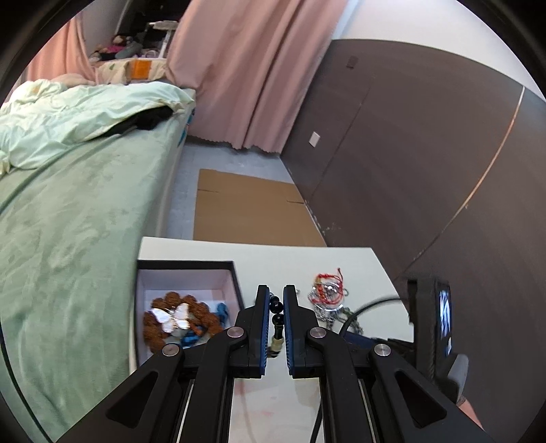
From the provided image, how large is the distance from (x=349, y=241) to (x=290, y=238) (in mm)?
289

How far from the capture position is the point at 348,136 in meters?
0.95

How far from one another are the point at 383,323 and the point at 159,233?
21.61 inches

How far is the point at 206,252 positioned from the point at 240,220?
2.408ft

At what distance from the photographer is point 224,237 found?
2.927 feet

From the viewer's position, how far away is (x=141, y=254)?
0.761 feet

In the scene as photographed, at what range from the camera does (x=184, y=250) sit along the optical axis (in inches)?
10.36

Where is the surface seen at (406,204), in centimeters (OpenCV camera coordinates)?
(48.7, -11.9, 66.3)

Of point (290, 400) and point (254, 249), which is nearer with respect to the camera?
point (290, 400)

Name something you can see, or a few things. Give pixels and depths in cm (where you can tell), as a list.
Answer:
- dark beaded bracelet (277, 308)
- box (186, 269): 19.5 cm
- white butterfly ornament (174, 315): 18.0 cm
- white table (297, 259): 32.7 cm
- brown beaded bracelet (205, 312)

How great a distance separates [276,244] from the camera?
0.97m

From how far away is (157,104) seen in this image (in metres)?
0.48

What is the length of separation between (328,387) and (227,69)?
1.51 meters

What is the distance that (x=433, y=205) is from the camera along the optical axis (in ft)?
1.83

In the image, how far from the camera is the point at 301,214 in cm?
121.0

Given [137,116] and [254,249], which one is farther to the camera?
[137,116]

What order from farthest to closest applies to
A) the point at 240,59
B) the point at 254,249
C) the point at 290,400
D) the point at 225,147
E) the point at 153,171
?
the point at 225,147 > the point at 240,59 > the point at 153,171 > the point at 254,249 > the point at 290,400

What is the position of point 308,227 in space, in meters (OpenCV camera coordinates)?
(0.182, -0.052, 1.144)
